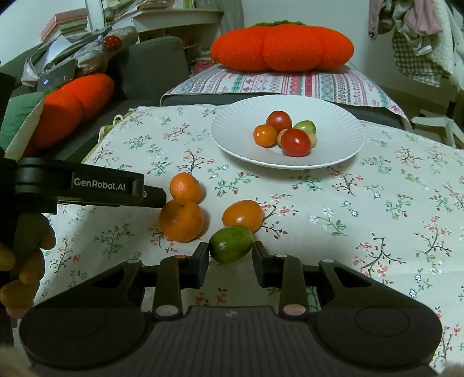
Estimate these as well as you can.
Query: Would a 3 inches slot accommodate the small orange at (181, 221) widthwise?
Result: yes
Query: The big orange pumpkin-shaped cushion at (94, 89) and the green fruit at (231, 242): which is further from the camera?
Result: the big orange pumpkin-shaped cushion
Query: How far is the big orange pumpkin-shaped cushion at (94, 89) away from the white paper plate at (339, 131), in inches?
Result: approx. 20.4 inches
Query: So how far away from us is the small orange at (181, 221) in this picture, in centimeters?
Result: approx. 18.6 centimeters
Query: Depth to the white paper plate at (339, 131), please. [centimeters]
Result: approx. 26.9 centimeters
